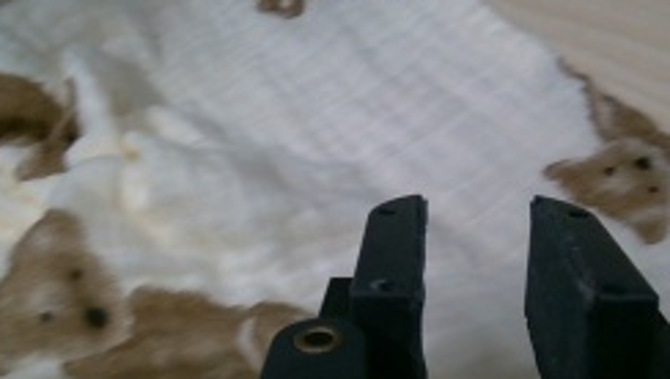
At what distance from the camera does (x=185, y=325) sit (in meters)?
0.158

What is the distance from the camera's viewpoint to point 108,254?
0.172 meters

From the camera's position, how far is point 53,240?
6.77 inches

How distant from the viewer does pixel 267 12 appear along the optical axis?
24.4 cm

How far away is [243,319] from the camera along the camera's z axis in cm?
15.6

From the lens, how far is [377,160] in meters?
0.191

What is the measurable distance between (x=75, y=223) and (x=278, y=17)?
0.370 ft

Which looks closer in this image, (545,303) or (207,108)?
(545,303)

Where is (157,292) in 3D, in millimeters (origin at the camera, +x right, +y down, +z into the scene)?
(-46, 27, 166)

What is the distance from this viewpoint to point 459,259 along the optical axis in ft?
0.541

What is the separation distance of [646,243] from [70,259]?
15.7 cm

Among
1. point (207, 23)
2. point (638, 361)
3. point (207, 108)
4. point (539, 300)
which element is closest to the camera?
point (638, 361)

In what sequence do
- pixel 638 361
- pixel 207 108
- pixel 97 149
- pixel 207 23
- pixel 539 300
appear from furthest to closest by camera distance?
pixel 207 23, pixel 207 108, pixel 97 149, pixel 539 300, pixel 638 361

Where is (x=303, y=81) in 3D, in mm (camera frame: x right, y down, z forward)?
(-10, -39, 218)

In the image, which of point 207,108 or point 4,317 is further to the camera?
point 207,108

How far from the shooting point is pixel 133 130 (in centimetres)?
20.0

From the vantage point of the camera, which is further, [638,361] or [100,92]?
[100,92]

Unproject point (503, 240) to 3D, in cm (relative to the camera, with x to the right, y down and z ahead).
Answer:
(4.8, 1.4, 16.6)

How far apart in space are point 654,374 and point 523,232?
0.104 m

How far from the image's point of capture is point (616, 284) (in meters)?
0.067

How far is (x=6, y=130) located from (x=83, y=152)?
1.11 inches

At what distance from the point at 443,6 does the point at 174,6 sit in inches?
4.38
